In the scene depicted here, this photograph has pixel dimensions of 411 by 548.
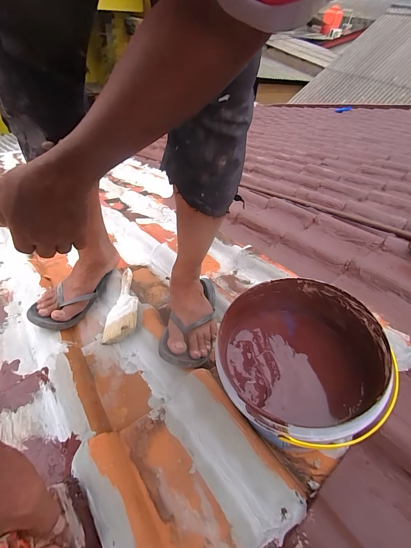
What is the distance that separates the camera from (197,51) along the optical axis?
245 mm

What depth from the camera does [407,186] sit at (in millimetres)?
1262

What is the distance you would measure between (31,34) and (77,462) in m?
0.586

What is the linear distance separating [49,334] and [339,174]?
1548mm

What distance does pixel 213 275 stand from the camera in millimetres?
817

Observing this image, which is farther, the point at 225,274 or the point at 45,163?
the point at 225,274

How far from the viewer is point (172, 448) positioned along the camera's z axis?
425mm

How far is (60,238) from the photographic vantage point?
14.20 inches

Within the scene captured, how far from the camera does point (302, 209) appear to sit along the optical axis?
1.102 meters

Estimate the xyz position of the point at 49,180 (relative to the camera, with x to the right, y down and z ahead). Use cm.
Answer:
(-17.3, -10.3, 30.0)

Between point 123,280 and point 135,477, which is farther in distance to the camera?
point 123,280

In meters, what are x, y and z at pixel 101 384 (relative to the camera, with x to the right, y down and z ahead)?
(-0.203, 0.217, 0.533)

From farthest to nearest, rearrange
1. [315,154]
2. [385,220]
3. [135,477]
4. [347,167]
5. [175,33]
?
1. [315,154]
2. [347,167]
3. [385,220]
4. [135,477]
5. [175,33]

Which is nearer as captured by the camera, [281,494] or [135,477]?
[281,494]

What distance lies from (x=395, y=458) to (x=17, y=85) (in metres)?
0.739

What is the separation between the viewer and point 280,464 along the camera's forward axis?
38.6 cm

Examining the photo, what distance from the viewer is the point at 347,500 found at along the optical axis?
1.181 feet

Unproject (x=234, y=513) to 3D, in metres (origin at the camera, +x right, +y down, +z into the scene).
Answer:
(0.040, 0.325, 0.368)

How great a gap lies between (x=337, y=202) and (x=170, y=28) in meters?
1.072

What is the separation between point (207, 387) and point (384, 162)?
184.3 centimetres

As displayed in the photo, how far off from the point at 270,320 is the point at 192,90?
0.324 m

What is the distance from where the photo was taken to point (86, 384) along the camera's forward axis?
516 mm

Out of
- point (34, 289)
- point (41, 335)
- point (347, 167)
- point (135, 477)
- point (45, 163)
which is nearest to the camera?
point (45, 163)
